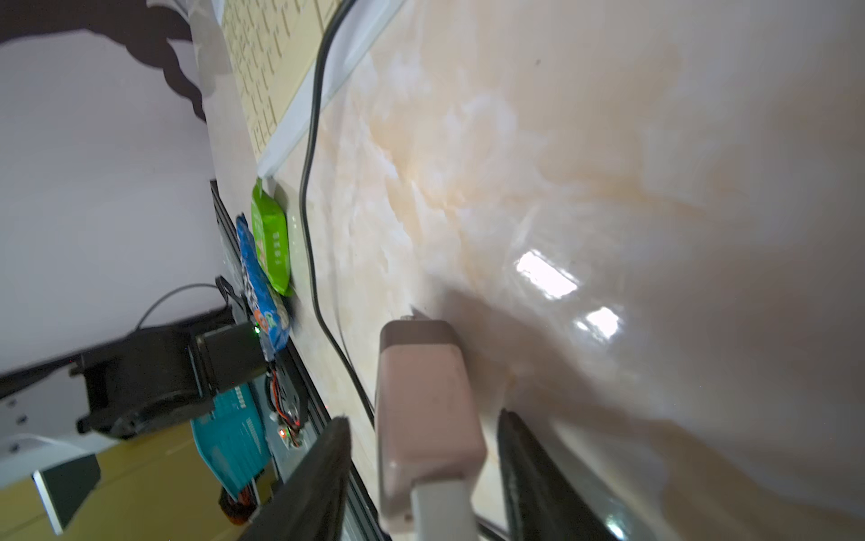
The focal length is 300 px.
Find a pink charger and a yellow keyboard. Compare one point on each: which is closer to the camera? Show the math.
Pink charger: at (428, 421), depth ≈ 7.7 cm
Yellow keyboard: at (271, 30), depth ≈ 17.3 cm
Depths: 7.7 < 17.3
Closer: pink charger
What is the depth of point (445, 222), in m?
0.104
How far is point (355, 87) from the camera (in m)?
0.126
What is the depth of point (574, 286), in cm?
7.5
